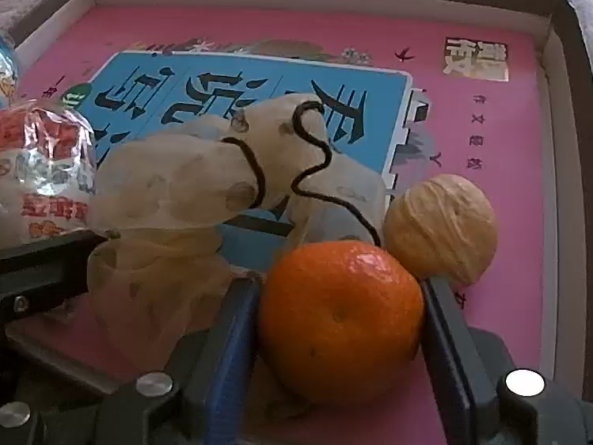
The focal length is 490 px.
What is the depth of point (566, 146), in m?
0.176
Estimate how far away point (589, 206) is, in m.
0.145
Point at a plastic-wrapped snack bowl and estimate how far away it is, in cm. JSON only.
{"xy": [28, 165], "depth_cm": 12.8}
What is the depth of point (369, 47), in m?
0.239
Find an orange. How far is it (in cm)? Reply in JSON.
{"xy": [340, 307], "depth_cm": 9.9}
